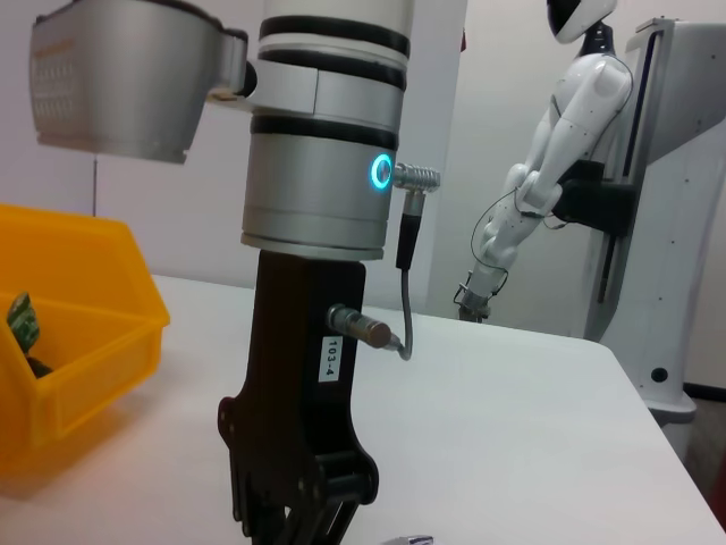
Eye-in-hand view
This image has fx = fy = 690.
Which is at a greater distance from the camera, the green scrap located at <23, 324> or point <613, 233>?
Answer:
point <613, 233>
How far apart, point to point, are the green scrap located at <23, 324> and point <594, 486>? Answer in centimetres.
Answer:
36.8 centimeters
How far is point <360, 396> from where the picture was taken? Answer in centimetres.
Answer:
53.0 centimeters
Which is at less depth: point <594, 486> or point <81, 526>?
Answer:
point <81, 526>
